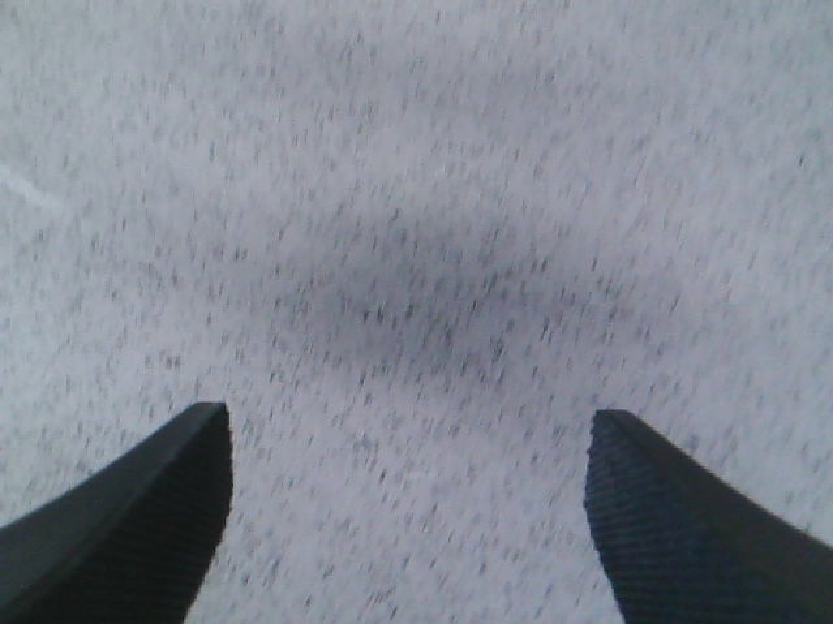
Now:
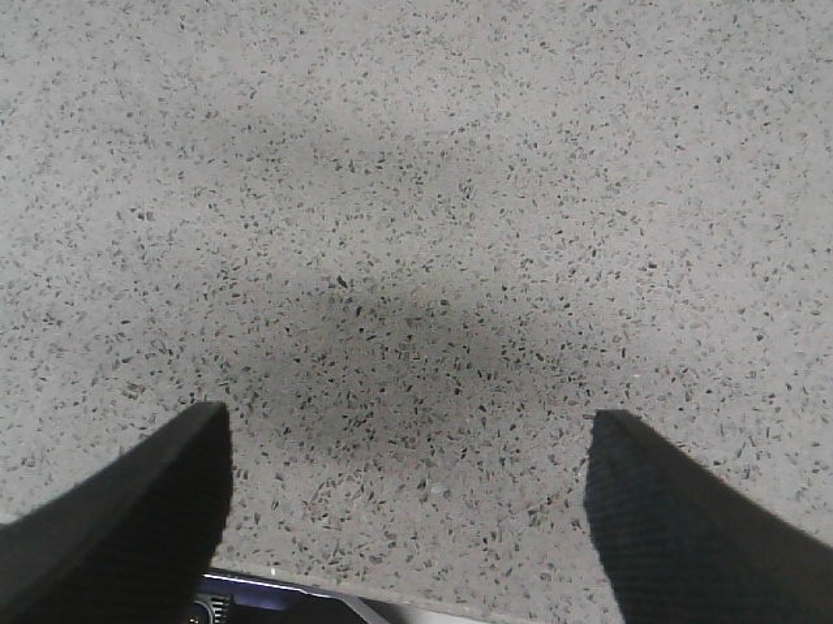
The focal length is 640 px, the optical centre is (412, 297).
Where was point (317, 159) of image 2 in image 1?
[345, 309]
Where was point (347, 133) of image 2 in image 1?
[376, 281]
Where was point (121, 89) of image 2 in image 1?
[153, 225]
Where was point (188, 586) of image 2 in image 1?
on the gripper
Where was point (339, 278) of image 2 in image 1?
[363, 443]
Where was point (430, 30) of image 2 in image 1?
[466, 167]
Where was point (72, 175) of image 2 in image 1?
[104, 319]
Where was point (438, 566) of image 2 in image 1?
out of view
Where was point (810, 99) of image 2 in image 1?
out of view
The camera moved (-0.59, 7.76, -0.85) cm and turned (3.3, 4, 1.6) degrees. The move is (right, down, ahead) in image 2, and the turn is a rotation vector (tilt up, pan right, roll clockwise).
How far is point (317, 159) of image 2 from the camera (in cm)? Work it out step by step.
In image 1: (345, 309)
Lens distortion: small
With the camera's turn undone = (345, 309) rotated by (-3.3, -4, -1.6) degrees = (300, 349)
Parallax in y = 349 - 159 = 190 px
Pixels from centre = 349 - 297 = 52 px
Depth = (focal length * move down - pixels from centre * move ahead) / parallax = (640 * 7.76 - 52 * (-0.85)) / 190 = (4966.4 - (-44.2)) / 190 = 5010.6 / 190 = 26.4 cm
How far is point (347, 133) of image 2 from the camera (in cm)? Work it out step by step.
In image 1: (376, 281)
Lens distortion: small
With the camera's turn undone = (376, 281) rotated by (-3.3, -4, -1.6) degrees = (331, 320)
Parallax in y = 320 - 133 = 187 px
Pixels from centre = 320 - 297 = 23 px
Depth = (focal length * move down - pixels from centre * move ahead) / parallax = (640 * 7.76 - 23 * (-0.85)) / 187 = (4966.4 - (-19.55)) / 187 = 4985.95 / 187 = 26.7 cm
